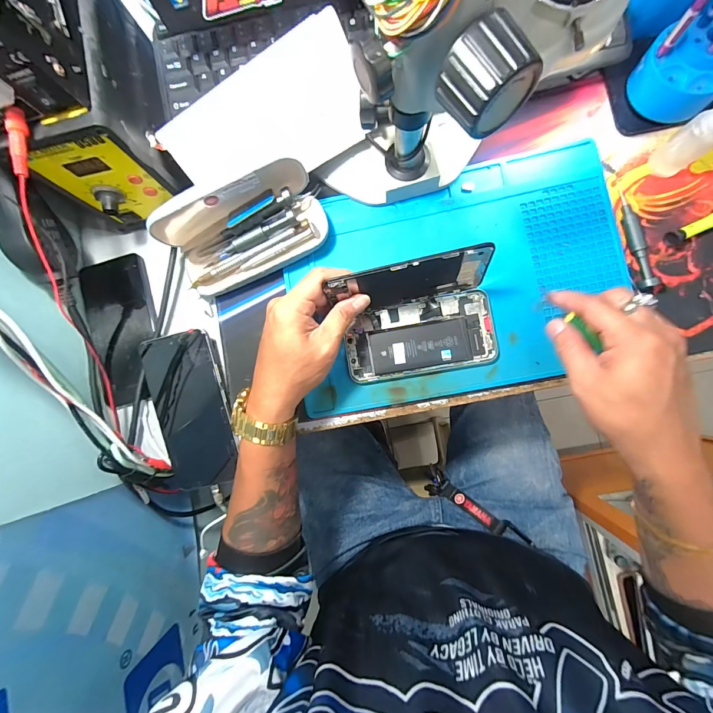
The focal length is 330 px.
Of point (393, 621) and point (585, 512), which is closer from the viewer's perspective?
point (393, 621)

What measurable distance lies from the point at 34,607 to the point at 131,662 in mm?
136

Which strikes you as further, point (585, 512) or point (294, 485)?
point (585, 512)

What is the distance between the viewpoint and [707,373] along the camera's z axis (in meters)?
1.13

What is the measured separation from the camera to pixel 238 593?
30.4cm

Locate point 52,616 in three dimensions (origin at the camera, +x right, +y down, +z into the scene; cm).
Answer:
(-26.1, 22.3, 28.8)

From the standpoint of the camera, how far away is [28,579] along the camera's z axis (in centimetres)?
27.6

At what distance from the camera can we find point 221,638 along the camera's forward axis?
277mm

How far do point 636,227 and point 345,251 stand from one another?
0.28 m

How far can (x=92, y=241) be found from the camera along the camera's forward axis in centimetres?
40.0

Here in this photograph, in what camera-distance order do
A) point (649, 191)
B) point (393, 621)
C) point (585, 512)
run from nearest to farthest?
point (393, 621) < point (649, 191) < point (585, 512)

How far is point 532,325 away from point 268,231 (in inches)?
11.34

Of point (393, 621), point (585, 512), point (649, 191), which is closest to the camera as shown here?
point (393, 621)

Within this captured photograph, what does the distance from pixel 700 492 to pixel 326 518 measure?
0.43 meters

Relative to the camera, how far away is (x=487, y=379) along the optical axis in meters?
0.34

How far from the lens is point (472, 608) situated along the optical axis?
0.29m

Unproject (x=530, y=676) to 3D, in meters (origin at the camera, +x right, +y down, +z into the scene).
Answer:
(0.123, 0.226, 0.237)

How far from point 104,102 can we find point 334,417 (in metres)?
0.33

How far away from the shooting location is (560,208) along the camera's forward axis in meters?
0.34

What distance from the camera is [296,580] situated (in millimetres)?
330

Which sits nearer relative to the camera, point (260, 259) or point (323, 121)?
point (323, 121)

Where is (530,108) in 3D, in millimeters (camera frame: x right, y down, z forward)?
(184, -263, 354)

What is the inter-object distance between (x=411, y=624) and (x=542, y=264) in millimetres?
361
